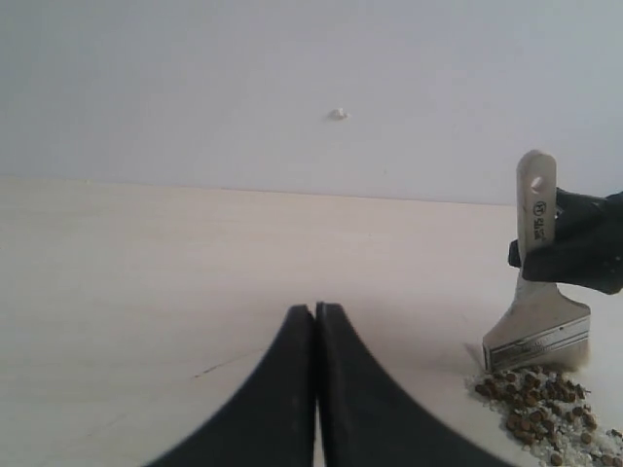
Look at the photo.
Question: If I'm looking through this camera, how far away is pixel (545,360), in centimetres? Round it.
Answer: 42

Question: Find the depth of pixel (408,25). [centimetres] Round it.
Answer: 65

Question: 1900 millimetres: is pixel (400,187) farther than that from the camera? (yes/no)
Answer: No.

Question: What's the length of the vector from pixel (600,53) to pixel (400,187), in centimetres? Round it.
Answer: 34

